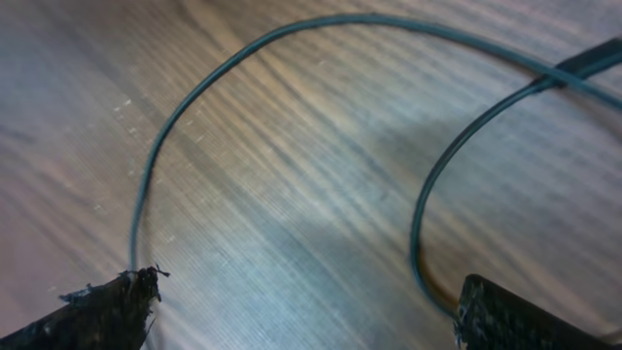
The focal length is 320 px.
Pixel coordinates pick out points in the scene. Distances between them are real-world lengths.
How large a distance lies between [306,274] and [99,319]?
121 millimetres

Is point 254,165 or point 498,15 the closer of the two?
point 498,15

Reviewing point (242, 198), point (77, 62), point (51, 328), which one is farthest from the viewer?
point (77, 62)

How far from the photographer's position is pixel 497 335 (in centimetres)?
7.9

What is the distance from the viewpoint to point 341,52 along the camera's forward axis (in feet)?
0.56

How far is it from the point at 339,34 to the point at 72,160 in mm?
215

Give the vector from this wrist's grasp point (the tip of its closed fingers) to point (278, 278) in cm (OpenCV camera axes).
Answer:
(-1.7, 2.7, 9.0)

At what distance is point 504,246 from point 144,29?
250mm

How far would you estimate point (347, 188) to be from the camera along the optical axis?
171 millimetres

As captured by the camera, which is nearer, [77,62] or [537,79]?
[537,79]

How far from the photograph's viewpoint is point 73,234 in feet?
0.78

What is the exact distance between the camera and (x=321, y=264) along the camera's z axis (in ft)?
0.58

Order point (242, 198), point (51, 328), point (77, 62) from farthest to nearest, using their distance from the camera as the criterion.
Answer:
point (77, 62) > point (242, 198) > point (51, 328)

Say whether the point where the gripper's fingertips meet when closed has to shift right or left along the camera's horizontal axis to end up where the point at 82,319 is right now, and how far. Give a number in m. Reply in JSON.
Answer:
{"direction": "left", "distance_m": 0.048}

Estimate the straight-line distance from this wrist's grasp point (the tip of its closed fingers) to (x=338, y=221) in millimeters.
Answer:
80

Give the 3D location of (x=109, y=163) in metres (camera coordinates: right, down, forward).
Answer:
(-0.142, -0.007, 0.223)

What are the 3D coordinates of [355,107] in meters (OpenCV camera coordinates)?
(0.025, -0.035, 0.168)

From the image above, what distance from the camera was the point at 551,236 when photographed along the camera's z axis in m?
0.14

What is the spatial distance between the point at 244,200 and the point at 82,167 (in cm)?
13.8

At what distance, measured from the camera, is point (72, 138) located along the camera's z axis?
0.769 feet

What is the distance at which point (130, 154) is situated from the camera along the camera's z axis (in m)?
0.22

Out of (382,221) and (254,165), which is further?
(254,165)

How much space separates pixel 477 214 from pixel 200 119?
166 millimetres

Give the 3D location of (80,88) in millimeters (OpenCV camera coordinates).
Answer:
(-168, -62, 230)

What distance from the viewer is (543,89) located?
0.464 ft

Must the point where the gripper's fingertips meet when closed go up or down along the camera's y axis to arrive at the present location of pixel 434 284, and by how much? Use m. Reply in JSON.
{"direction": "down", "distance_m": 0.021}

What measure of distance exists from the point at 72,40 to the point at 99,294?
0.24 meters
